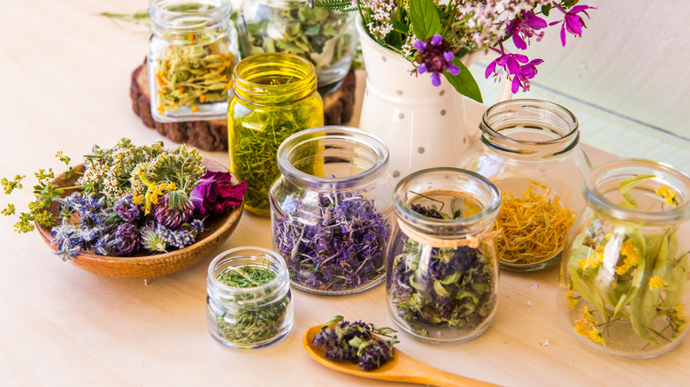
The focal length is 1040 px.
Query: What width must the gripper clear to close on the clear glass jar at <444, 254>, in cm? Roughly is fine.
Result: Somewhere near 7 cm.
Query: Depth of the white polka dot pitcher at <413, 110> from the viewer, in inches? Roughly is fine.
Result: About 31 in from the camera.
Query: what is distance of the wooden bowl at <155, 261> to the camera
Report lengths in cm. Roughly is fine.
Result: About 73 cm from the camera.
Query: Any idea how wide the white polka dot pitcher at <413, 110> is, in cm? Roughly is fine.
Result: 13 cm, roughly.
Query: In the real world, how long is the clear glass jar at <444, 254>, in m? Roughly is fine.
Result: Roughly 0.12 m at its longest.
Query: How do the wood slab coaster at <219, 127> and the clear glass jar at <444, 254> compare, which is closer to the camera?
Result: Closer: the clear glass jar
